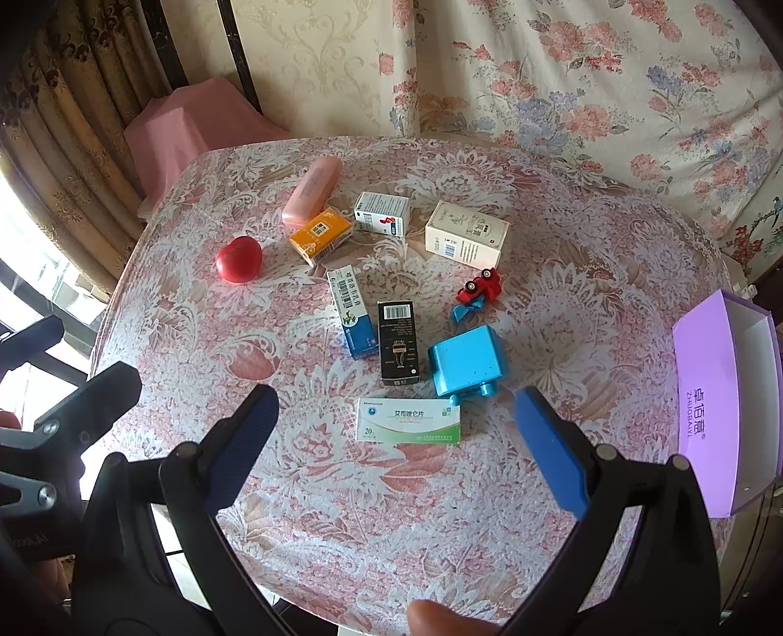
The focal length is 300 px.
Depth check: which is nearer the camera, the red toy car or the blue block?
[A] the red toy car
[B] the blue block
B
Work out which of the red heart and the black box near (399, 341) is closer to the camera.
[A] the red heart
[B] the black box
B
Can you tell me whether the white-green pill box near (408, 420) or the pink case is closer to the camera?
[A] the pink case
[B] the white-green pill box
B
How far off is the orange box near (321, 236) from whoever took this picture?
[A] 59.2 centimeters
[B] 38.1 centimeters
B
Before I pick it up, is the black box near (399, 341) wider than 2 centimeters?
[A] No
[B] Yes
B
